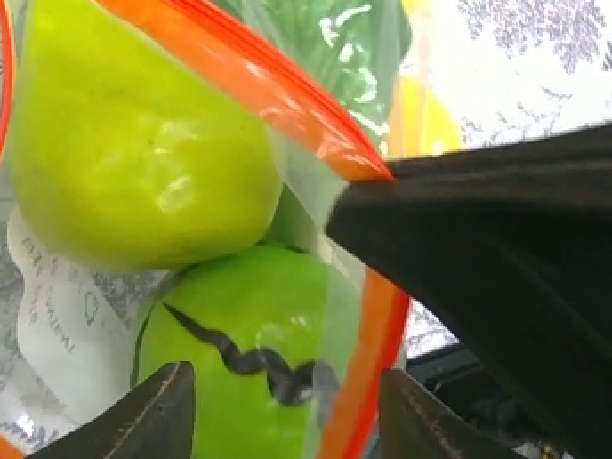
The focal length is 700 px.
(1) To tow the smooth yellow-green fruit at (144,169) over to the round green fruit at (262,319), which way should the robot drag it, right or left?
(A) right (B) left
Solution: A
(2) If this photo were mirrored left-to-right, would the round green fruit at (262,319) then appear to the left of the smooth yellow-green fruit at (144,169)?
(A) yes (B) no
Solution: A
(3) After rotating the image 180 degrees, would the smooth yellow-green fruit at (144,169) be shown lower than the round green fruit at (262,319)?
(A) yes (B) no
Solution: A
